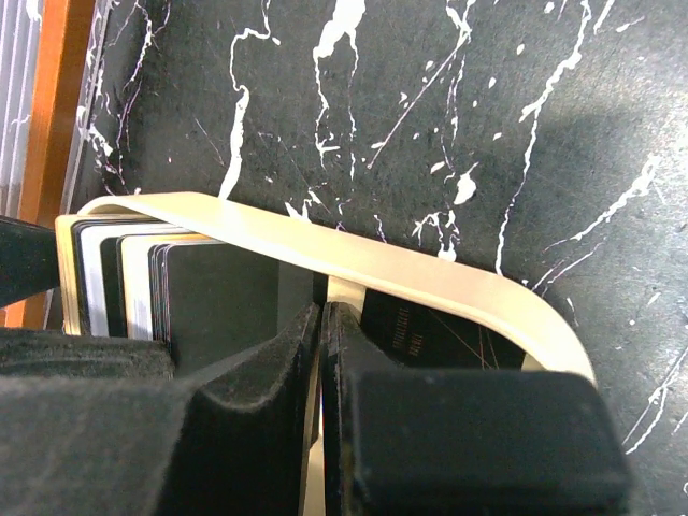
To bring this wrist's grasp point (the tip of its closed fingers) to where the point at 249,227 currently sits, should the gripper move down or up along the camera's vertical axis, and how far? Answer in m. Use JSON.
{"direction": "up", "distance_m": 0.027}

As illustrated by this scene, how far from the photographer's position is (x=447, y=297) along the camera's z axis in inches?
3.84

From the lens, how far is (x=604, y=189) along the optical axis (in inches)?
4.39

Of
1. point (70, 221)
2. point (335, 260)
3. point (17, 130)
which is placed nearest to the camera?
point (335, 260)

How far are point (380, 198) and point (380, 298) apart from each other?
33 millimetres

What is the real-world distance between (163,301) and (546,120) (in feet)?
0.398

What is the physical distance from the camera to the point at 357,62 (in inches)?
5.37

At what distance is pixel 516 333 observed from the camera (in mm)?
88

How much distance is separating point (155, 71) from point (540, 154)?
6.21 inches

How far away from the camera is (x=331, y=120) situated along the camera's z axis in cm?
14.5

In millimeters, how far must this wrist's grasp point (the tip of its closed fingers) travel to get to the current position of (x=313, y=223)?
32

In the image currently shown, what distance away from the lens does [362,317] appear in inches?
5.74

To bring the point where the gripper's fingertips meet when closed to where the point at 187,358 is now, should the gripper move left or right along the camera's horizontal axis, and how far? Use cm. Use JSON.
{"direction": "left", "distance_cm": 4.2}

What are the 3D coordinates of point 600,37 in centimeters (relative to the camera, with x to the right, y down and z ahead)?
(6.4, -5.7, 10.5)

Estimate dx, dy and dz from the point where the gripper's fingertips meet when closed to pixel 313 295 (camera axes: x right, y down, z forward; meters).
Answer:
(-0.003, -0.005, 0.004)

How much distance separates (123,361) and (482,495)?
11.2 cm

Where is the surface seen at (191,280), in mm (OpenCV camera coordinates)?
(-47, 6, 130)

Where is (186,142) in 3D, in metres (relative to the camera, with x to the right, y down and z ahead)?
(-0.067, -0.051, 0.179)

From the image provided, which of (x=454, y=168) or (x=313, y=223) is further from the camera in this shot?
(x=313, y=223)

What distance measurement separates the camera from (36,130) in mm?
182

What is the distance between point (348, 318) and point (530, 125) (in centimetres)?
7.5

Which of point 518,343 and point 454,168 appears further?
point 454,168

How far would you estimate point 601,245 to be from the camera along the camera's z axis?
0.114 meters

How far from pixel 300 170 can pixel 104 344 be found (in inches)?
3.35

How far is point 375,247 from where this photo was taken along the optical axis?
13.0 centimetres

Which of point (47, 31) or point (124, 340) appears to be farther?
point (47, 31)

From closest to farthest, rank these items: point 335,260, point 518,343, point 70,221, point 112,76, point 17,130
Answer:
point 518,343
point 335,260
point 70,221
point 112,76
point 17,130
